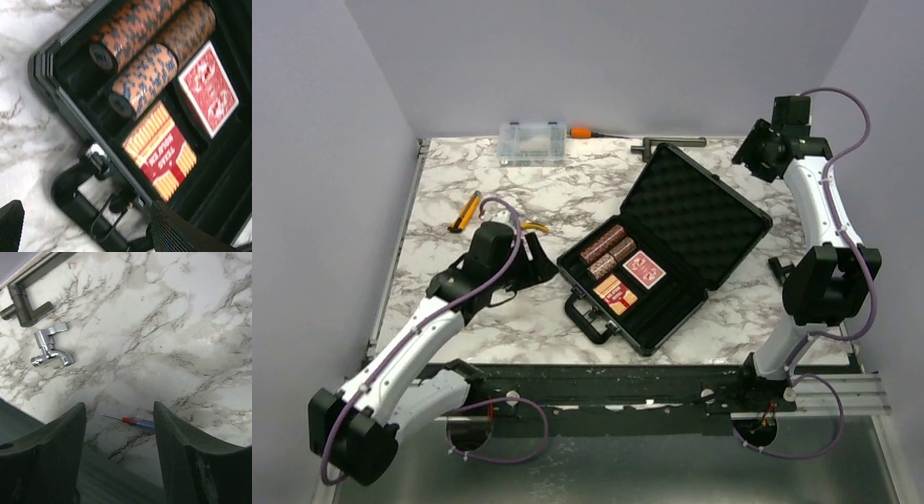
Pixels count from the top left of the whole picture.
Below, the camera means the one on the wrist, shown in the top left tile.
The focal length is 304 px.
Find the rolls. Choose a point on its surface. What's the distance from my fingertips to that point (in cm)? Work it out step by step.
Where the fingertips would meet: pixel (86, 207), depth ~ 14.9 cm
Rolls: pixel (148, 26), depth ~ 27.1 cm
Forward = object depth - fingertip depth = 27.1 - 14.9 = 12.2 cm
Right of the fingertips ~ 5.0 cm
Down from the fingertips ~ -14.7 cm
Straight-line distance = sqrt(forward**2 + right**2 + down**2) = sqrt(12.2**2 + 5.0**2 + (-14.7)**2) = 19.7 cm
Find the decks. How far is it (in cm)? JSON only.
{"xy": [207, 88], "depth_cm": 34.9}
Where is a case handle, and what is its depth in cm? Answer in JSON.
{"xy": [96, 216], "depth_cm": 30.2}
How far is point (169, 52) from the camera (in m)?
0.29
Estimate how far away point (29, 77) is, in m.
0.26
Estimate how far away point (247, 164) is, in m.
0.41
